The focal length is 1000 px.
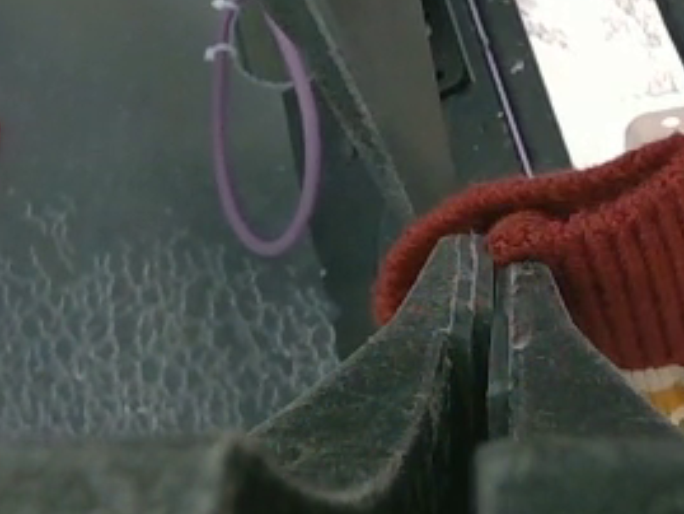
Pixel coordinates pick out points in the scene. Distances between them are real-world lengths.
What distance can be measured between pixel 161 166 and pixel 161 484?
0.612 meters

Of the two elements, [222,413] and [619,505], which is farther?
[222,413]

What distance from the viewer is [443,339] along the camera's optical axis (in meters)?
0.101

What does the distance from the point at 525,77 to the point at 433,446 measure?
47.8cm

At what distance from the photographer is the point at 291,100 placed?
0.602 meters

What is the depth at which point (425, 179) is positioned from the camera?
17.4 cm

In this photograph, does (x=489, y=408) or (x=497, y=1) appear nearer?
(x=489, y=408)

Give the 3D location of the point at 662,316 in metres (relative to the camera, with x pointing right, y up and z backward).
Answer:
(0.044, -0.008, -0.133)

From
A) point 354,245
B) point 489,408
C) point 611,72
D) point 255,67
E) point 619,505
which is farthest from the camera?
point 255,67

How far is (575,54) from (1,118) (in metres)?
0.400

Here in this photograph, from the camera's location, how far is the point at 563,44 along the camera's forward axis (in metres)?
0.528

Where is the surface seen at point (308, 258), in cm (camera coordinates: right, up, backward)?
(-1.6, 0.0, -56.6)

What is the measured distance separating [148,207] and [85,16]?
16.5cm

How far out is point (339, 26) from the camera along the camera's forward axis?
0.163 m

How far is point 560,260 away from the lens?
0.420ft

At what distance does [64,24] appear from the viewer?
714mm

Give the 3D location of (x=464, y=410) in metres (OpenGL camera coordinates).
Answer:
(0.010, -0.013, -0.085)

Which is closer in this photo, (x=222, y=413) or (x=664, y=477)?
(x=664, y=477)

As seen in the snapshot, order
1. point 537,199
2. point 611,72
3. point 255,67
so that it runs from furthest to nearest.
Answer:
1. point 255,67
2. point 611,72
3. point 537,199

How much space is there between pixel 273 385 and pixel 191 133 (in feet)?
0.562

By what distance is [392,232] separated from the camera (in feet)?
1.761

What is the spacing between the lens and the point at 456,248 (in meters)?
0.136

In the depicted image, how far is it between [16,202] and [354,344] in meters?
0.271
